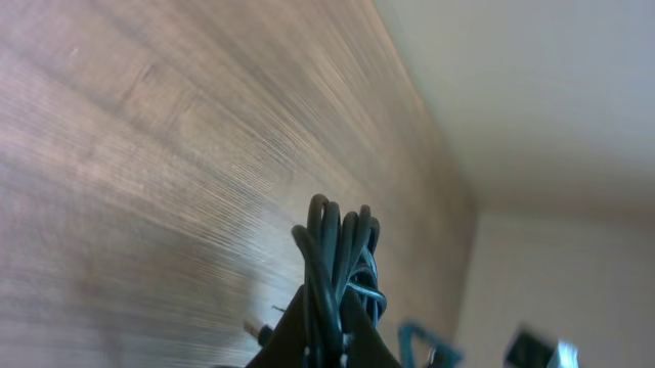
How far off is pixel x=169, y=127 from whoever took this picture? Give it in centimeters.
About 24.9 cm from the camera.

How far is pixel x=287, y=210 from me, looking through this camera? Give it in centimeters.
I'd say 35.4 cm.

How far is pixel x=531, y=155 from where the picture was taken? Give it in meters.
The depth is 0.678 m.

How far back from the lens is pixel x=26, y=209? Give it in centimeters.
Its depth is about 18.7 cm.

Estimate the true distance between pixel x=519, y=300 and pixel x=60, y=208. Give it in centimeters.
Approximately 97.4 cm.

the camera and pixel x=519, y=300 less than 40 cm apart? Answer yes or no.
no

